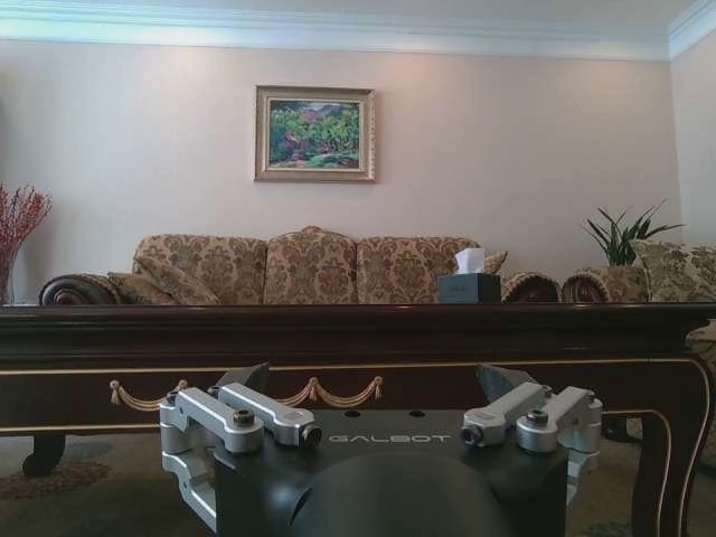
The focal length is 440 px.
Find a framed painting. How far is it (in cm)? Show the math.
Location: (314, 131)
Edges: (256, 134), (374, 134)
Size in pixels = 374 - 256 = 118 px
Real size ~ 78.1 cm
Distance = focal length * real size / size in pixels = 440 * 78.1 / 118 = 291.2 cm
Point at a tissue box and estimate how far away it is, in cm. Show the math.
Location: (478, 288)
Edges: (438, 289), (500, 287)
Size in pixels = sqrt((500 - 438)**2 + (289 - 287)**2) = 62 px
Real size ~ 15.7 cm
Distance = focal length * real size / size in pixels = 440 * 15.7 / 62 = 111.4 cm
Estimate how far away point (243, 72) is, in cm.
293.0
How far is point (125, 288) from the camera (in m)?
1.949
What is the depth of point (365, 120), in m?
2.949
